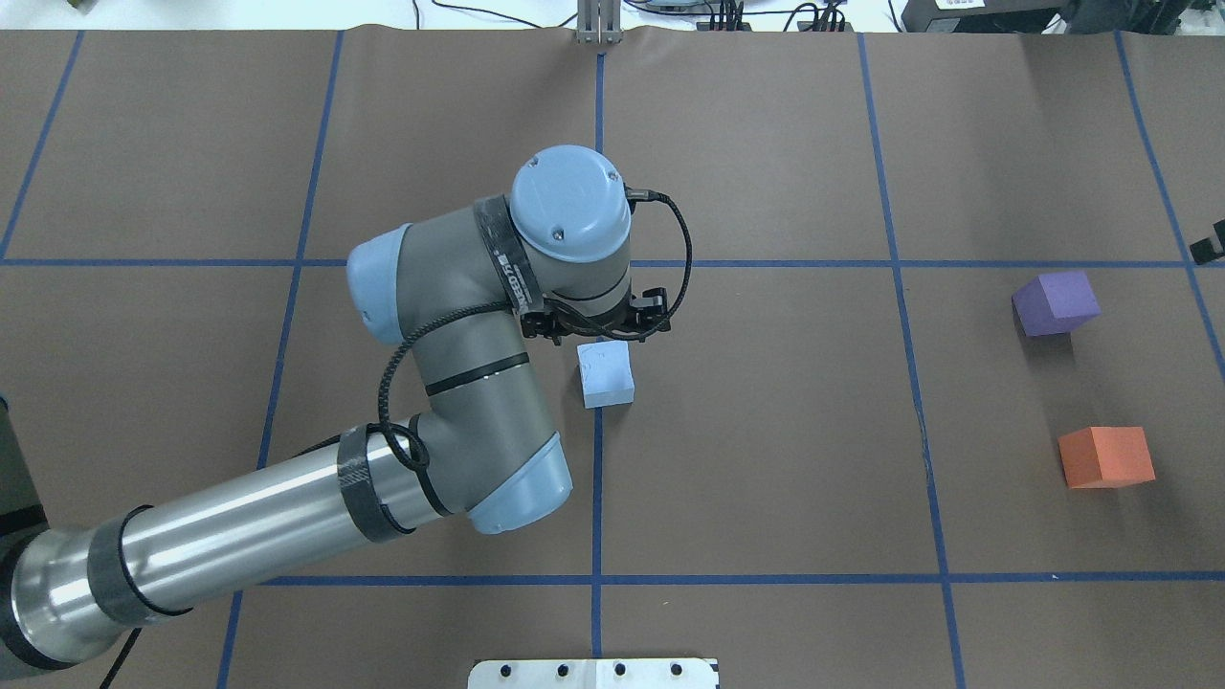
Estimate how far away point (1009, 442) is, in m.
0.820
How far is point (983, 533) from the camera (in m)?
0.785
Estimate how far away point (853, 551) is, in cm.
77.2
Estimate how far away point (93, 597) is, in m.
0.430
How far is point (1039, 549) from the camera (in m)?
0.776
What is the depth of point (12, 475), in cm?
46.5
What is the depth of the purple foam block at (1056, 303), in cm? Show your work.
True size ≈ 7.4 cm
Edges: (1051, 274), (1060, 332)
Size in the image = √((1060 - 1051)² + (332 - 274)²) = 59 px
Focal length ≈ 670 px
Distance from the camera = focal length × true size / size in the image = 670 × 7.4 / 59 = 84.0 cm
